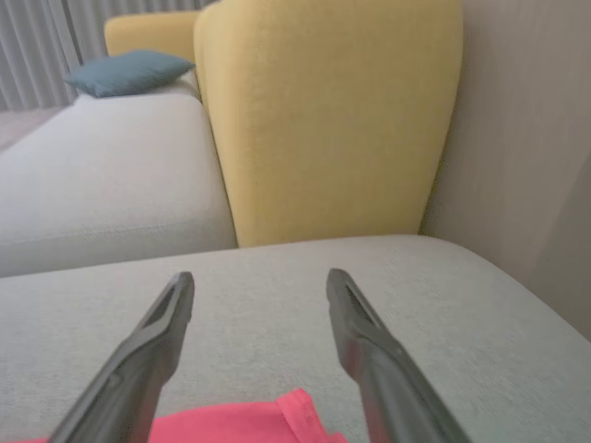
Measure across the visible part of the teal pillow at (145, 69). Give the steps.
Real span ~ 53.2 cm
Edge pixels: (73, 87), (187, 60)
Span in pixels = sqrt((187 - 73)**2 + (87 - 60)**2) = 117 px
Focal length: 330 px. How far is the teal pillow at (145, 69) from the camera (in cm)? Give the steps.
Depth = focal length * real span / span in pixels = 330 * 53.2 / 117 = 150.1 cm
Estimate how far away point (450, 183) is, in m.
0.500
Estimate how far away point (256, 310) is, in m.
0.302
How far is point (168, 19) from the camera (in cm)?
229.8
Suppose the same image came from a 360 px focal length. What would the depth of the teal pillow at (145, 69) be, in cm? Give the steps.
Depth = focal length * real span / span in pixels = 360 * 53.2 / 117 = 163.7 cm
